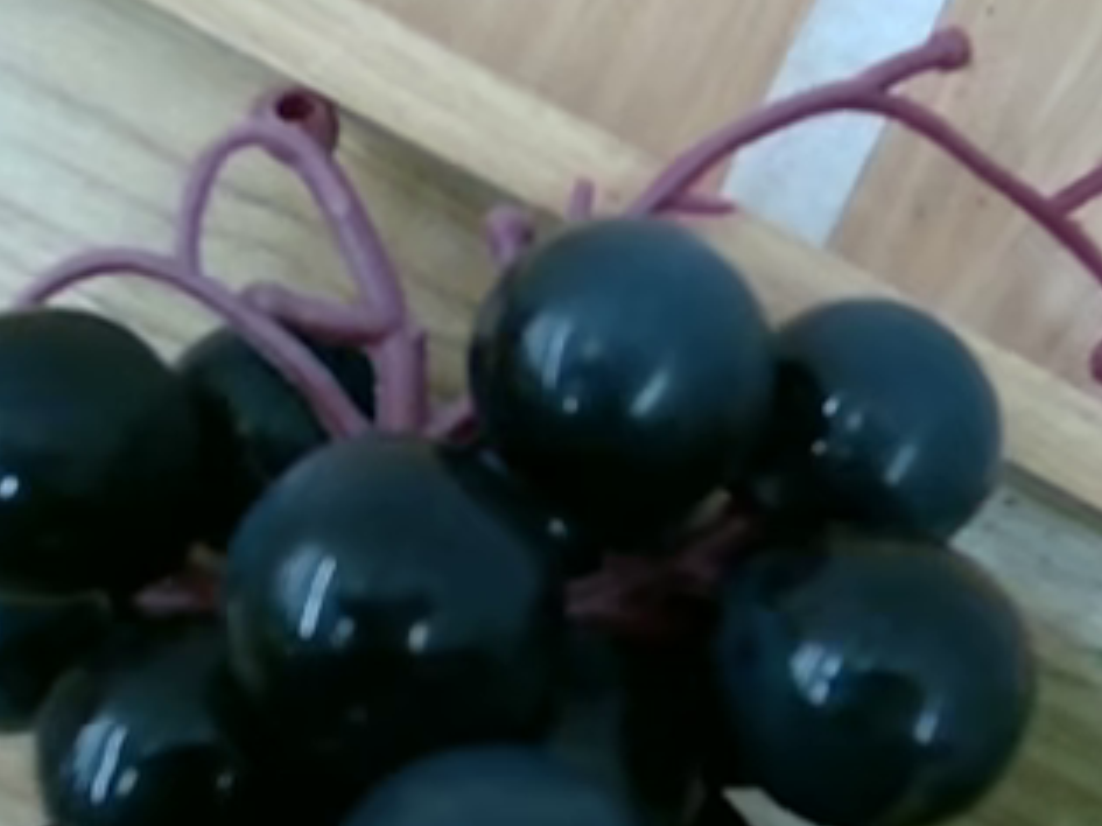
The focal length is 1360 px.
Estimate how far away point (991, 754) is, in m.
0.08
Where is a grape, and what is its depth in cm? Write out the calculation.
Pixel: (456, 617)
Edges: (229, 646), (549, 553)
Apparent size = √((549 − 229)² + (646 − 553)²) = 333 px
Real size ≈ 1.9 cm
Depth = focal length × real size / apparent size = 1360 × 1.9 / 333 = 7.8 cm
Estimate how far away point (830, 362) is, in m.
0.09
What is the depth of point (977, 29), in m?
0.14
